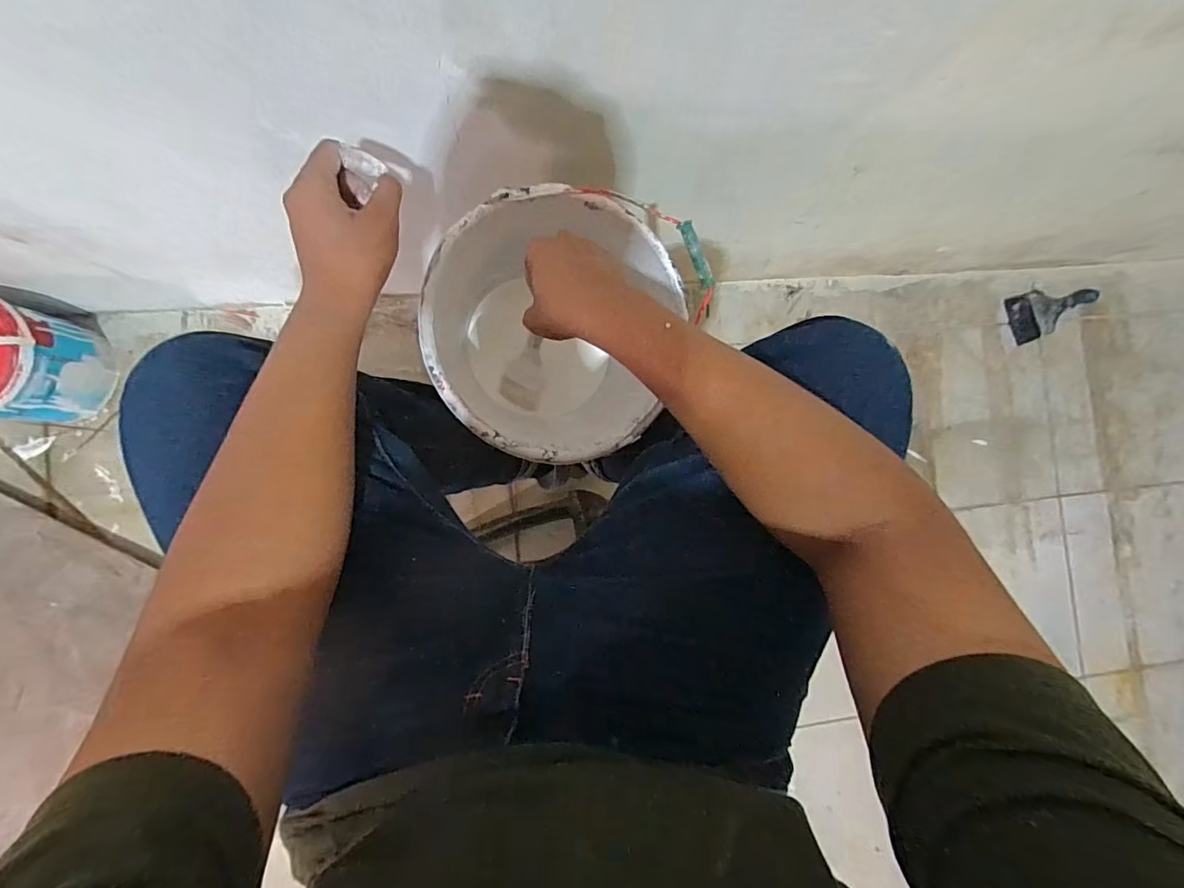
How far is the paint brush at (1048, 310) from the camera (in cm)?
111.5
